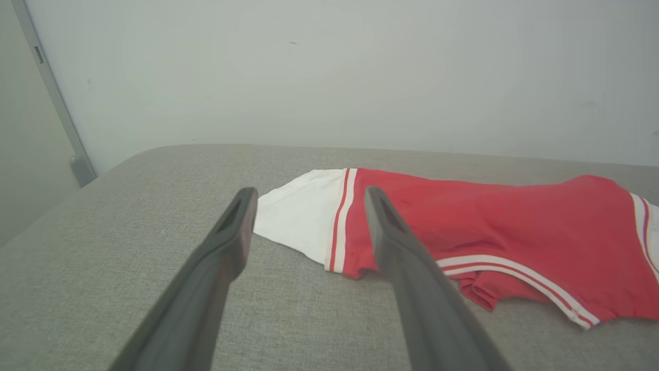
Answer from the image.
The scene depth at the point at [402, 103] is 60.5 cm.
A string stretched from the point at [78, 99] to the point at [52, 15] would measure 19.5 cm.
Of the point at [78, 99] and the point at [52, 15], the one farther from the camera is the point at [78, 99].
